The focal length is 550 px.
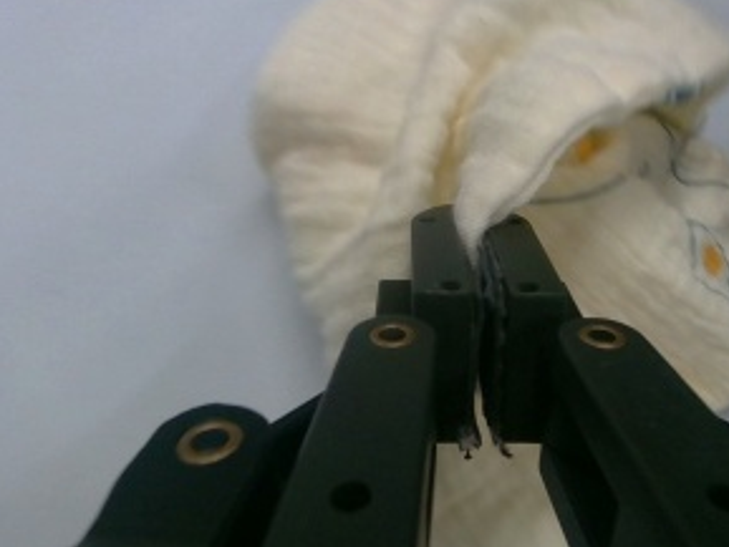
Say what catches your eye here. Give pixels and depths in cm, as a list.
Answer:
- cloth [399,127]: 15.4 cm

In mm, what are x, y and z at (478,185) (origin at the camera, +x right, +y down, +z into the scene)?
(24, -19, 113)

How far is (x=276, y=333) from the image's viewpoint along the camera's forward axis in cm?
15.8

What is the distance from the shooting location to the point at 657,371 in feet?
0.214

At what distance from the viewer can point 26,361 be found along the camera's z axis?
0.154 metres

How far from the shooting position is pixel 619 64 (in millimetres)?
124

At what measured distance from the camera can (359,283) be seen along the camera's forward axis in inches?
5.52

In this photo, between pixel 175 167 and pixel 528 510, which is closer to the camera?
pixel 528 510

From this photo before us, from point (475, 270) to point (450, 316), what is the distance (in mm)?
19

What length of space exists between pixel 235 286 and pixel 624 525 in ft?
0.425

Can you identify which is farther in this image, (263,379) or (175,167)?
(175,167)

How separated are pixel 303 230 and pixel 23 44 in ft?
0.449

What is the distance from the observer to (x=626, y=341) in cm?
7.2

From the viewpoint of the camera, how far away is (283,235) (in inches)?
6.83

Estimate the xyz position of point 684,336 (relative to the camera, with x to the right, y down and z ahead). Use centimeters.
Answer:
(7.8, 1.5, 12.5)

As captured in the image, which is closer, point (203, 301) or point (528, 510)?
point (528, 510)

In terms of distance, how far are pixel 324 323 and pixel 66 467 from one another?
7.0 centimetres

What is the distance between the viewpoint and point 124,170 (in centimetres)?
18.5
